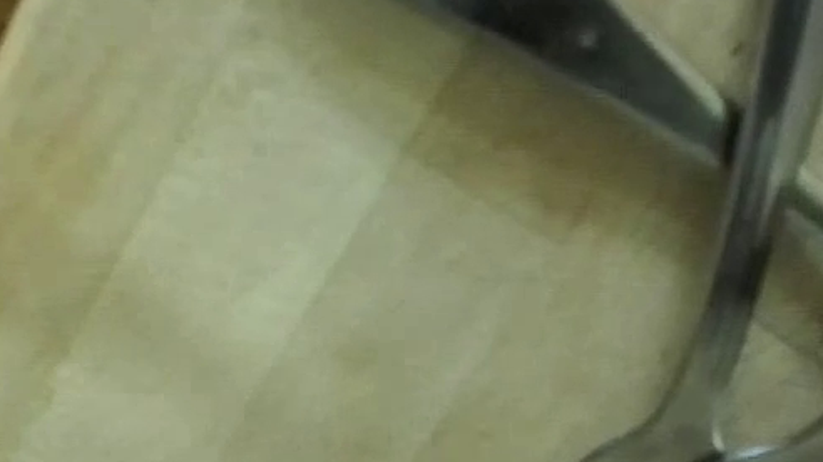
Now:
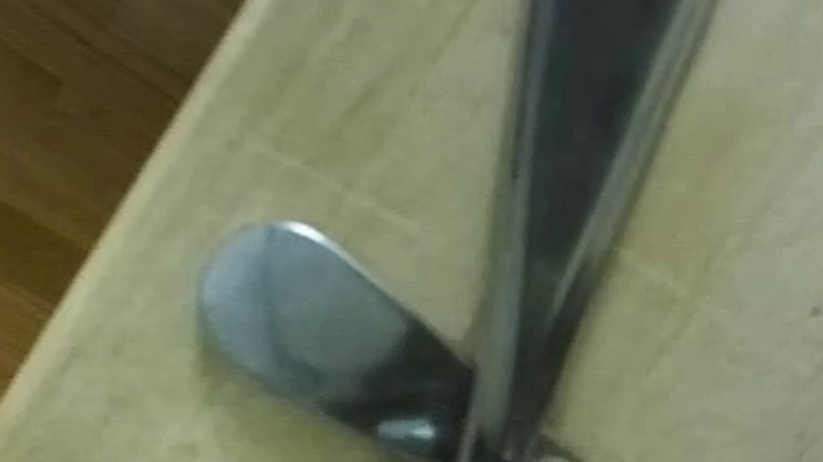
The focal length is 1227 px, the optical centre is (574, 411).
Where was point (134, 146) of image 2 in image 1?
out of view
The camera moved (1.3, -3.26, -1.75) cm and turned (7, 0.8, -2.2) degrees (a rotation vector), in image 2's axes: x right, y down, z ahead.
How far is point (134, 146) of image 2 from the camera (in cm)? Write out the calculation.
Match in image 1: out of view, so can't triangulate
Depth by eye ~ 101.3 cm
